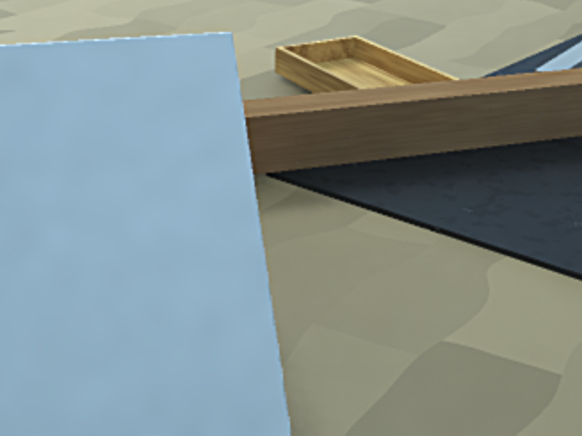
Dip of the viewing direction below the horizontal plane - 25°
